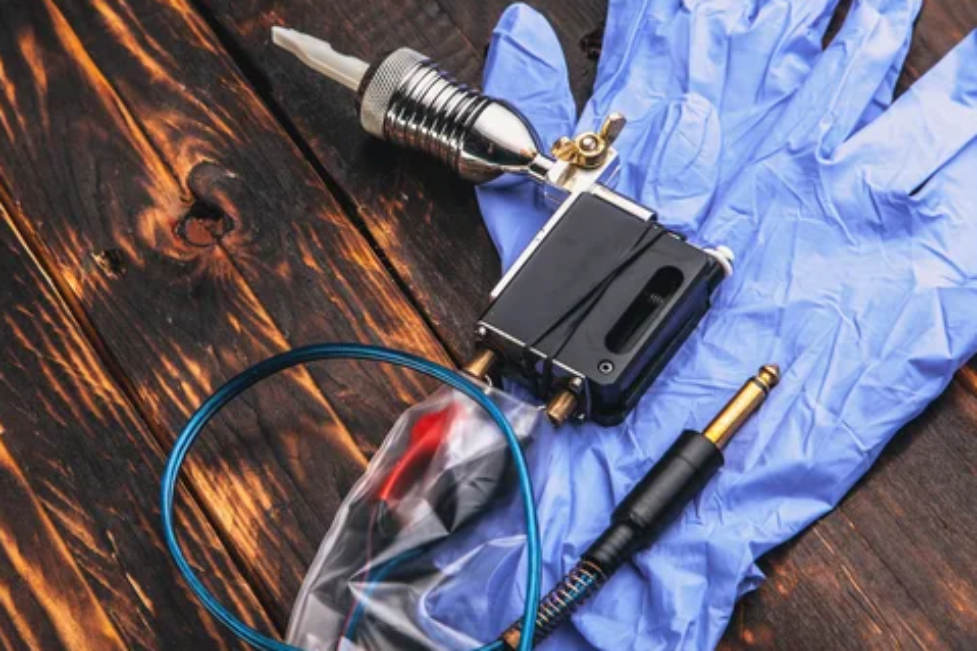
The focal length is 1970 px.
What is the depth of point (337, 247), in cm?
65.9
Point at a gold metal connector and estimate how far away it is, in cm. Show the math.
Location: (741, 407)
Edge pixels: (712, 441), (776, 366)
Size in pixels = √((776 − 712)² + (441 − 366)²) = 99 px
Real size ≈ 3.0 cm
Distance = focal length × real size ÷ size in pixels = 1970 × 3.0 ÷ 99 = 59.7 cm
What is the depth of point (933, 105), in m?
0.64
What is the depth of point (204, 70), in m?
0.69
